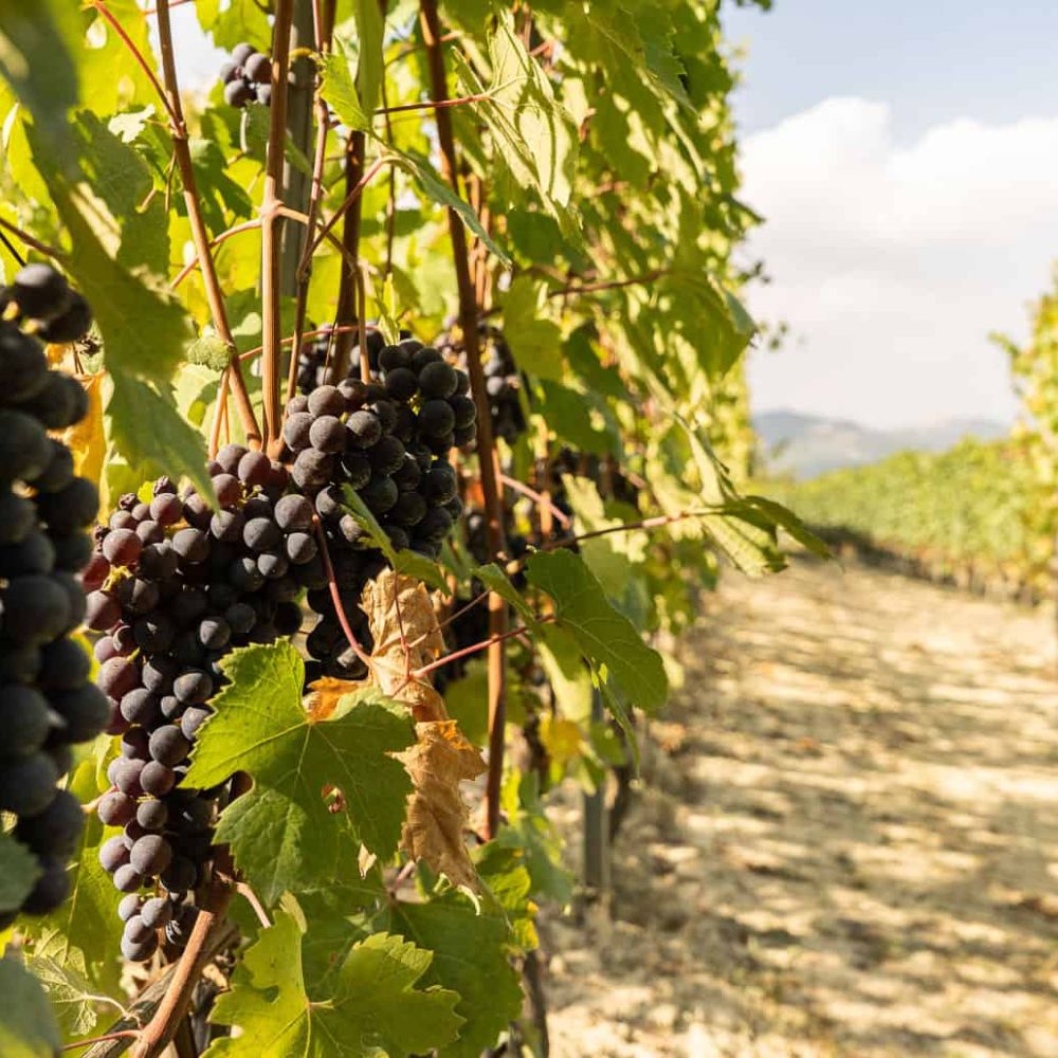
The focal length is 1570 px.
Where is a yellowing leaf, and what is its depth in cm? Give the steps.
Pixel: (439, 799)
Endpoints: (437, 723), (450, 879)
Apparent span = sqrt((450 - 437)^2 + (879 - 723)^2) = 157 px
Real span ≈ 6.0 cm
Distance = focal length * real span / apparent span = 1570 * 6.0 / 157 = 60.0 cm
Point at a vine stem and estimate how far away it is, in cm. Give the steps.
Pixel: (349, 251)
Endpoints: (341, 376), (356, 132)
Apparent span = sqrt((356 - 341)^2 + (376 - 132)^2) = 244 px
Real span ≈ 10.8 cm
Distance = focal length * real span / apparent span = 1570 * 10.8 / 244 = 69.5 cm
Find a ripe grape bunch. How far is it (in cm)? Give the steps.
Pixel: (174, 660)
Endpoints: (127, 956), (233, 444)
Apparent span = sqrt((233 - 127)^2 + (956 - 444)^2) = 523 px
Real span ≈ 19.2 cm
Distance = focal length * real span / apparent span = 1570 * 19.2 / 523 = 57.6 cm
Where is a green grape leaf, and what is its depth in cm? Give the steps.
Pixel: (302, 771)
Endpoints: (247, 646), (333, 877)
Apparent span = sqrt((333 - 247)^2 + (877 - 646)^2) = 246 px
Real span ≈ 8.6 cm
Distance = focal length * real span / apparent span = 1570 * 8.6 / 246 = 54.9 cm
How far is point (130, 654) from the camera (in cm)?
58.3
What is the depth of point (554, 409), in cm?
102.7
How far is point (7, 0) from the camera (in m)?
0.378
